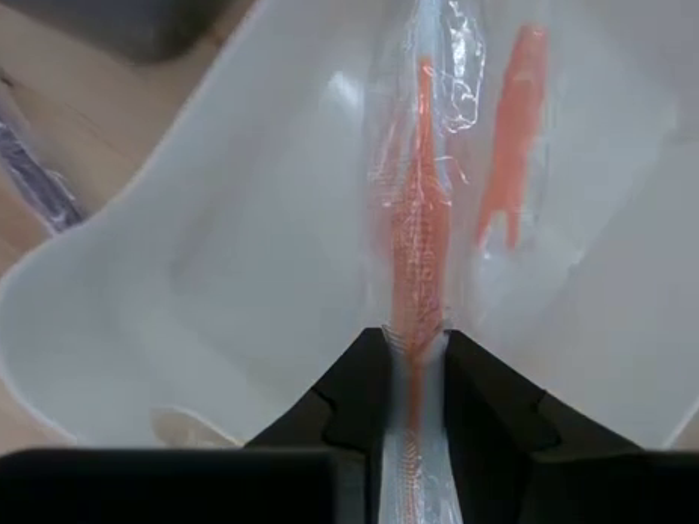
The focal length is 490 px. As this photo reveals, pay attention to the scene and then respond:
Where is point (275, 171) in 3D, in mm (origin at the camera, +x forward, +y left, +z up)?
(178, 27, 33)

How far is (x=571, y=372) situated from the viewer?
7.15 inches

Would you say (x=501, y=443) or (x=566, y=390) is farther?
(x=566, y=390)

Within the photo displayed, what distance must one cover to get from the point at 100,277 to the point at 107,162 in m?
0.04

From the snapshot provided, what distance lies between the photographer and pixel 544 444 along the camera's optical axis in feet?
0.19

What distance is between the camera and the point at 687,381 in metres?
0.18

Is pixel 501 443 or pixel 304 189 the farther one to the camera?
pixel 304 189

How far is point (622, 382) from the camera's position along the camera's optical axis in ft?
0.59

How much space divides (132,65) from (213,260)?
7.5 cm

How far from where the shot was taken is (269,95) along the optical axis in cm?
17.7

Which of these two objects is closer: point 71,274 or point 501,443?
point 501,443

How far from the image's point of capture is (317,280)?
7.10 inches

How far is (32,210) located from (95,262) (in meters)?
0.03

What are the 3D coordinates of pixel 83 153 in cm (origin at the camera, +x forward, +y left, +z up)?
(17.9, 9.6, 3.9)

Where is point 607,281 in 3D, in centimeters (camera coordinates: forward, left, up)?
(18.0, -9.7, -0.7)

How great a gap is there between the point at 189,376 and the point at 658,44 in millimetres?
212

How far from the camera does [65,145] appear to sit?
0.585ft

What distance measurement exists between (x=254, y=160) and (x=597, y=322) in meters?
0.14

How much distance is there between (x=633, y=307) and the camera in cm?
17.9

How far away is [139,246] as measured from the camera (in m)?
0.18

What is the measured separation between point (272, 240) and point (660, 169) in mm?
146
